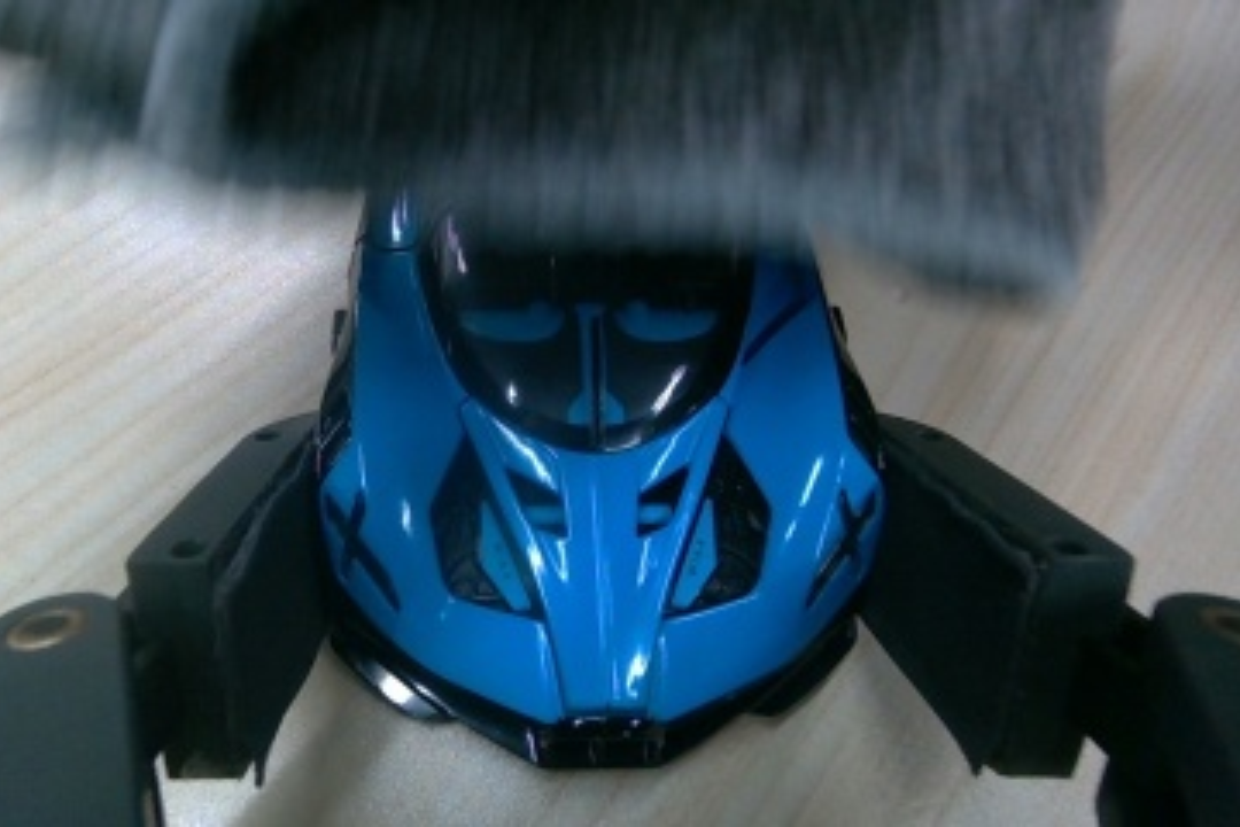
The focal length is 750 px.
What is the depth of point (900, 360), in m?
0.12
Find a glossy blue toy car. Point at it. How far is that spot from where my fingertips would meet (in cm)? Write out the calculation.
Where the fingertips would meet: at (581, 463), depth: about 11.4 cm
Glossy blue toy car: at (594, 435), depth: about 8.1 cm
Ahead = object depth - fingertip depth = 8.1 - 11.4 = -3.3 cm
Right of the fingertips: about -0.1 cm
Down from the fingertips: about -0.5 cm
Distance = sqrt(ahead^2 + right^2 + down^2) = sqrt((-3.3)^2 + (-0.1)^2 + (-0.5)^2) = 3.3 cm
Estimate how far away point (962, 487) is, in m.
0.07
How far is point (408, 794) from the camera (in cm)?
9.2
